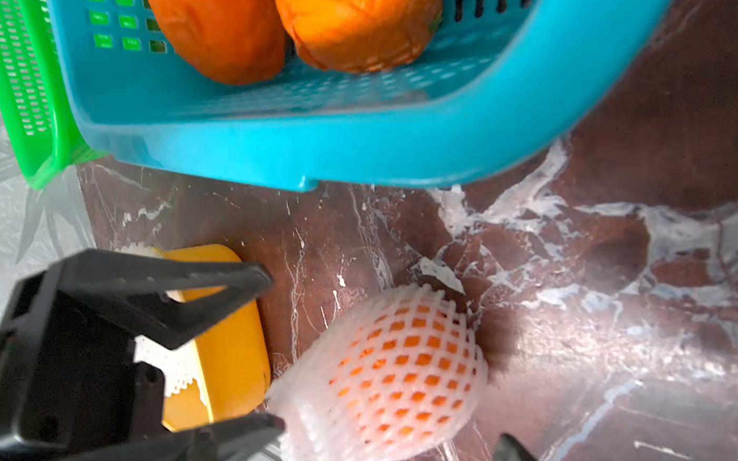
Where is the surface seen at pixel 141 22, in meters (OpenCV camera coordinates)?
(-0.131, -0.111, 0.202)

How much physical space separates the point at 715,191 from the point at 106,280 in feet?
0.726

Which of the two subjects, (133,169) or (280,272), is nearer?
(280,272)

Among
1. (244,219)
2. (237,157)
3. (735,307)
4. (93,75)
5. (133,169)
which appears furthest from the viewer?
(133,169)

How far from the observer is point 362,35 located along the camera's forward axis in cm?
12.8

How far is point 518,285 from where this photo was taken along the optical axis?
0.163 metres

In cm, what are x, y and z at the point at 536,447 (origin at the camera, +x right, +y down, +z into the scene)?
(7.9, 9.6, 17.0)

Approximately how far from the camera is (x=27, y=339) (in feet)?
0.413

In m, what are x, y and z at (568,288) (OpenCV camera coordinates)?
(0.082, 0.023, 0.150)

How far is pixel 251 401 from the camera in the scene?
0.945 feet

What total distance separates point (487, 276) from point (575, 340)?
42 millimetres

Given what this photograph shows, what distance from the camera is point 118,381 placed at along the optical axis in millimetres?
156

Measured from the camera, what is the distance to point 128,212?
481 millimetres

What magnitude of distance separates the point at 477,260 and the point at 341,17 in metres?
0.113

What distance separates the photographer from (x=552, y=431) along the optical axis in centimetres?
16.4

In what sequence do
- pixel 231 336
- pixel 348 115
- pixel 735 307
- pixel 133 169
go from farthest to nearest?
pixel 133 169
pixel 231 336
pixel 735 307
pixel 348 115

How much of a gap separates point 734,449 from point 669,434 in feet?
0.055

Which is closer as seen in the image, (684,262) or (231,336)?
(684,262)

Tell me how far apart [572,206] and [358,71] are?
0.099m

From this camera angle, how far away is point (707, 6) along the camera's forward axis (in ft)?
0.375

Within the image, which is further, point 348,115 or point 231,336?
point 231,336

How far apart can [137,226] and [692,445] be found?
1.810ft

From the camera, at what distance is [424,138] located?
0.205 feet
